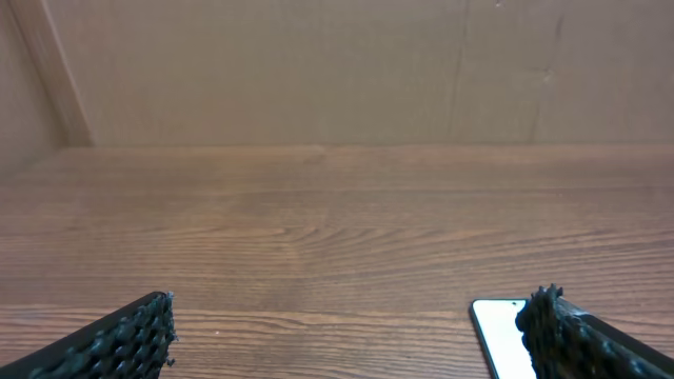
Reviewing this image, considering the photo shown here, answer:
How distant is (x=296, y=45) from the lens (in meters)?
0.550

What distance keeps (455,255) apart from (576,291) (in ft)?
0.360

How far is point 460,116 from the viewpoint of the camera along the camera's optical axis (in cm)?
59.3

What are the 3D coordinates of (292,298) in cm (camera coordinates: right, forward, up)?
(-4.2, 31.6, -10.0)

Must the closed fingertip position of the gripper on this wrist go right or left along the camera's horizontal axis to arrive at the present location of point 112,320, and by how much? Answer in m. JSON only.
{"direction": "left", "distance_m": 0.045}

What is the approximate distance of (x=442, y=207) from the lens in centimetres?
43.7

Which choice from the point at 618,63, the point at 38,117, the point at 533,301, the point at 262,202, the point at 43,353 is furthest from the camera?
the point at 38,117

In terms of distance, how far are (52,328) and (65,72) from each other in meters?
0.489

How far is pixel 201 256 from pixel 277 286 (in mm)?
101

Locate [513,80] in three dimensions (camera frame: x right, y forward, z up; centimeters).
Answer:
(28.9, 56.1, 18.1)

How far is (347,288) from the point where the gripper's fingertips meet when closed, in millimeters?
237

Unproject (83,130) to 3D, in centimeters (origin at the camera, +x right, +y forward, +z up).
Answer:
(-47.9, 63.8, 11.3)

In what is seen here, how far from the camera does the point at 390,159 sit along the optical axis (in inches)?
22.28

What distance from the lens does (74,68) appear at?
1.911 ft

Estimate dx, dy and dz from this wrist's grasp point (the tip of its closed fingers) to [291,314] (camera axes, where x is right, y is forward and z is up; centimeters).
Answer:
(-4.0, 20.5, -7.6)

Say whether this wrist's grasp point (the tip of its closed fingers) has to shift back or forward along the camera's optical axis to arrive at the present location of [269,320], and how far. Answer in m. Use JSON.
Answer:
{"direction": "forward", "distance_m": 0.200}

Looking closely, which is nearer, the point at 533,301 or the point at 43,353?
the point at 43,353

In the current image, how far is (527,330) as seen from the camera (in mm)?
95

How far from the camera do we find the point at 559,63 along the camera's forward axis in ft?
1.787

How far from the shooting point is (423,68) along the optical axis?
55.9 cm

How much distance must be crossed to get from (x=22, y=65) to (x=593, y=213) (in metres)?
0.898

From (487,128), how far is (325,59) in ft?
1.000

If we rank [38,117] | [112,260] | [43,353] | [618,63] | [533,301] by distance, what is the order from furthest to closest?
[38,117]
[618,63]
[112,260]
[533,301]
[43,353]

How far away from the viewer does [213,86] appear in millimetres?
588

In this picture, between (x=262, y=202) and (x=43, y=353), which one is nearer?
(x=43, y=353)

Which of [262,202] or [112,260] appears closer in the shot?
[112,260]

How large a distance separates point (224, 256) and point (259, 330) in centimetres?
11.0
